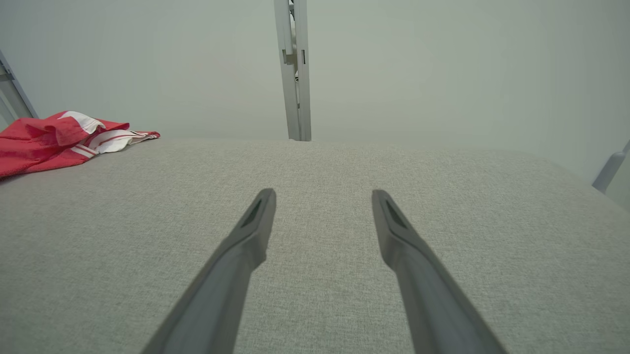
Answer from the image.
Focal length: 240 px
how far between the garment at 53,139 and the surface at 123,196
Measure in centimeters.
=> 25.8 centimeters
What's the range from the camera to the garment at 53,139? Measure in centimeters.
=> 41.8 centimeters
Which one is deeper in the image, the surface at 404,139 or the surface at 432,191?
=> the surface at 404,139
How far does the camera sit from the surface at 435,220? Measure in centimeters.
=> 26.5 centimeters
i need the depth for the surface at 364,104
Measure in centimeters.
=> 70.4 centimeters
